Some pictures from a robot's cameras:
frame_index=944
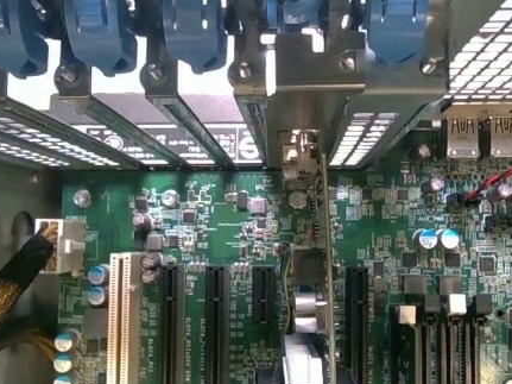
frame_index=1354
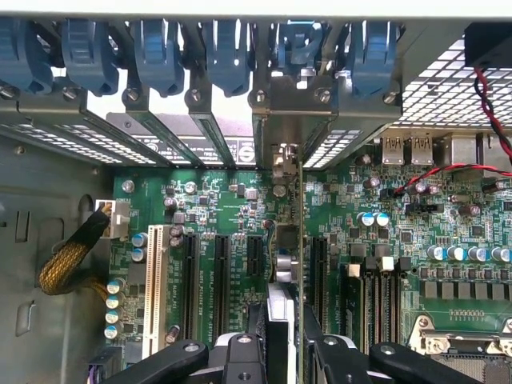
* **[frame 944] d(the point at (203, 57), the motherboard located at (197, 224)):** 12.5 centimetres
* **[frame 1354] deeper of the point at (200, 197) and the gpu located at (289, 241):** the point at (200, 197)
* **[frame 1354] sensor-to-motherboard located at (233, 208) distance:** 20.8 centimetres
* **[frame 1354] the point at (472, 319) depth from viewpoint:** 19.9 centimetres
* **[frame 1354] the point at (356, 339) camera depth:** 19.4 centimetres
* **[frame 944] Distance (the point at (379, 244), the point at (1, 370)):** 16.6 centimetres
